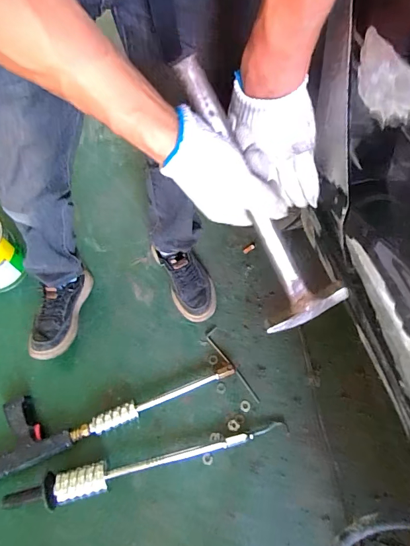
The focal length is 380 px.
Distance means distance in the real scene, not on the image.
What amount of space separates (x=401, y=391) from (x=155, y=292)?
0.71m

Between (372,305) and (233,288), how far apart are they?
61.9cm

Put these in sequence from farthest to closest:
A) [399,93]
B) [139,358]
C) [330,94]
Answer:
[139,358], [330,94], [399,93]

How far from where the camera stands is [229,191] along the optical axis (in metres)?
0.38

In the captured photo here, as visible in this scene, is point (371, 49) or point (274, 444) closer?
point (371, 49)

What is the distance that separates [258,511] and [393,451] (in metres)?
0.35

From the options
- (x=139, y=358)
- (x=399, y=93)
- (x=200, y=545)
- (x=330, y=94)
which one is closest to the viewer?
(x=399, y=93)

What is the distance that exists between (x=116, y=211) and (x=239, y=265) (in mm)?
405

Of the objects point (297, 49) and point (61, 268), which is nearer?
point (297, 49)

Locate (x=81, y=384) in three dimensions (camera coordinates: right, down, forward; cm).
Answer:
(-30.2, 27.4, 92.3)

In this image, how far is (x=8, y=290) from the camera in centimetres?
104.3

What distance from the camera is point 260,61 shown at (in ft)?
1.15

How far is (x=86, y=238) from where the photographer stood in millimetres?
1082

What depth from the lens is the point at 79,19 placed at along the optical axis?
0.30 meters

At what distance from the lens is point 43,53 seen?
0.29 meters

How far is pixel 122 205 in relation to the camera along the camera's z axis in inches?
45.04

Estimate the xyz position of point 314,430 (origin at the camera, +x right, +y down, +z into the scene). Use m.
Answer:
(0.244, 0.352, 0.850)

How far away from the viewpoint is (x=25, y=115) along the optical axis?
19.59 inches

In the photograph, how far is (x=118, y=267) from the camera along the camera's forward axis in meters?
1.06

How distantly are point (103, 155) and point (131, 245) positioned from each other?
0.34m

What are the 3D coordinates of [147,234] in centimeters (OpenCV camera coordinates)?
(-16.6, -11.1, 109.0)

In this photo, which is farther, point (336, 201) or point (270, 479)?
point (270, 479)

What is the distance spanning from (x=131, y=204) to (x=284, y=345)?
1.963ft
